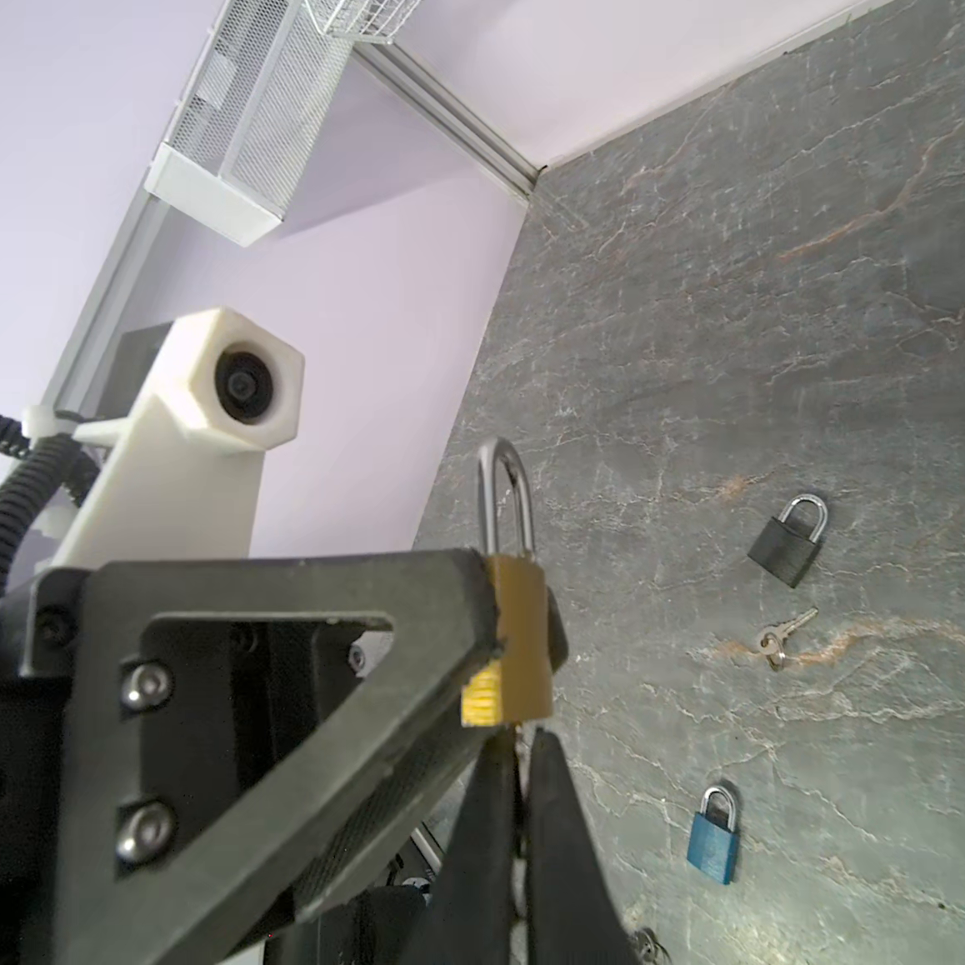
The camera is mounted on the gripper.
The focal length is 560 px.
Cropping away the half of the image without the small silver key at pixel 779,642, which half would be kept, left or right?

right

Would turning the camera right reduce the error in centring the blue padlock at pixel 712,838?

yes

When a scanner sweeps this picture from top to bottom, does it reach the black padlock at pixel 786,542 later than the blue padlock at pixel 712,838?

no

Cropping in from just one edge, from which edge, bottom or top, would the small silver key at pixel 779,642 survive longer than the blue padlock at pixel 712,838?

bottom

